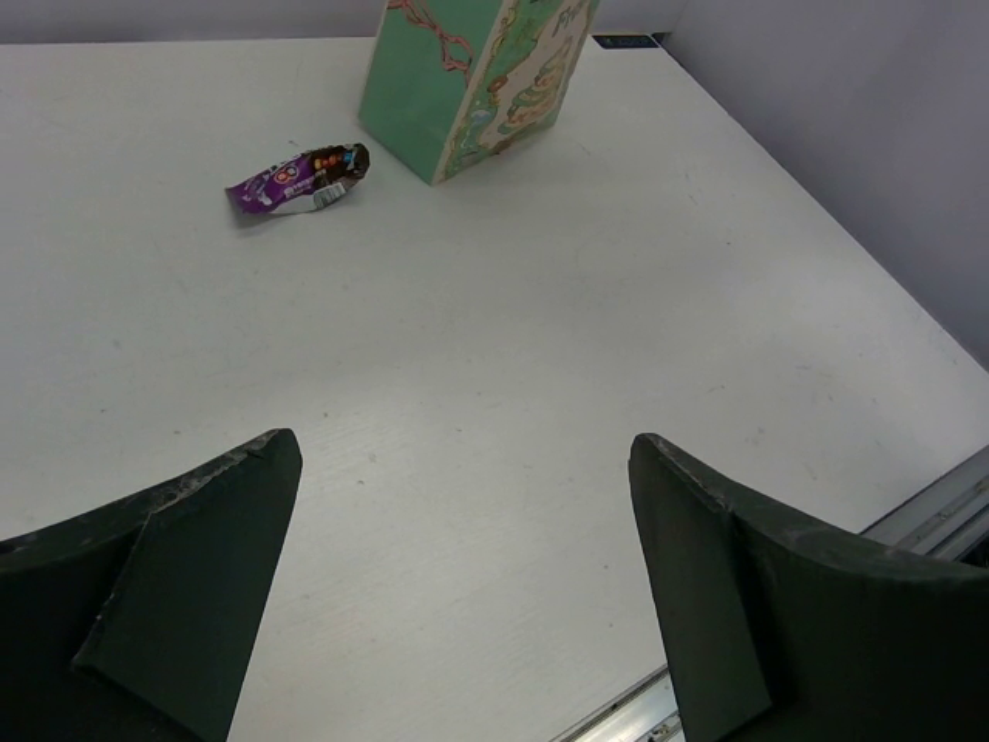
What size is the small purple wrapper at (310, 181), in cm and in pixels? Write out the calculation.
Real size ~ 11.5 cm
Edges: (243, 211), (368, 156)
Size in the image = sqrt((368 - 243)**2 + (211 - 156)**2) = 137 px
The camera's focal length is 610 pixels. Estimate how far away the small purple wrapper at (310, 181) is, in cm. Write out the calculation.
Depth = focal length * real size / size in the image = 610 * 11.5 / 137 = 51.2 cm
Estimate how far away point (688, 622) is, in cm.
10.7
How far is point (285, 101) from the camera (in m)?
0.598
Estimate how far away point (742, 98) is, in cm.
86.1
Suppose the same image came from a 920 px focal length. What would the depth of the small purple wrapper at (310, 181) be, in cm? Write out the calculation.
Depth = focal length * real size / size in the image = 920 * 11.5 / 137 = 77.2 cm
